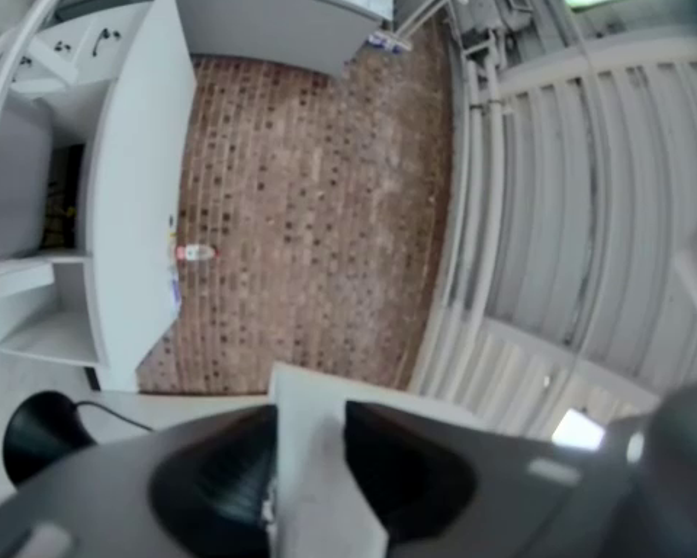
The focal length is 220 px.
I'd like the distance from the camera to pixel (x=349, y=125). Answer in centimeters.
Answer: 125.2 centimeters.
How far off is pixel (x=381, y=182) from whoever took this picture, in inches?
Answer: 55.6 inches.
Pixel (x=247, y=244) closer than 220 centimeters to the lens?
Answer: Yes.
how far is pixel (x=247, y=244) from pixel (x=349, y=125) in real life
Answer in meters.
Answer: 0.978 meters.
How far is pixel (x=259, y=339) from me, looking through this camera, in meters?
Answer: 1.254 meters.
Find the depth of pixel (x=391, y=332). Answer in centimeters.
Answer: 168.7 centimeters.
